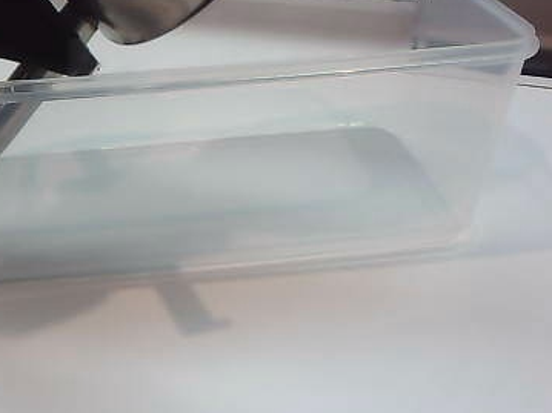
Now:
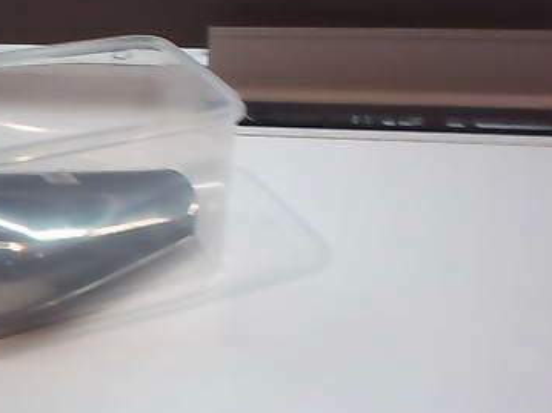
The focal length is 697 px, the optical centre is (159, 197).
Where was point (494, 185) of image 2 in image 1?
out of view
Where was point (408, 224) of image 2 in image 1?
out of view
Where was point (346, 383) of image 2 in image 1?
out of view
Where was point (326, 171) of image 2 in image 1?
out of view
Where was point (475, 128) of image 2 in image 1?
out of view
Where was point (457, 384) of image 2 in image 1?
out of view
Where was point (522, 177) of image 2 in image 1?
out of view
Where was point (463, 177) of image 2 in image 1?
out of view
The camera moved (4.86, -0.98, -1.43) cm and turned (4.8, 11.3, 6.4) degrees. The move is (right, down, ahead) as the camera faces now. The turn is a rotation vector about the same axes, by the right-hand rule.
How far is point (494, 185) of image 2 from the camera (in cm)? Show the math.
Match in image 1: out of view, so can't triangulate
Depth ~ 48.0 cm
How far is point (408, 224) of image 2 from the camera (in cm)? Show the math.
Match in image 1: out of view, so can't triangulate
Depth ~ 43.8 cm
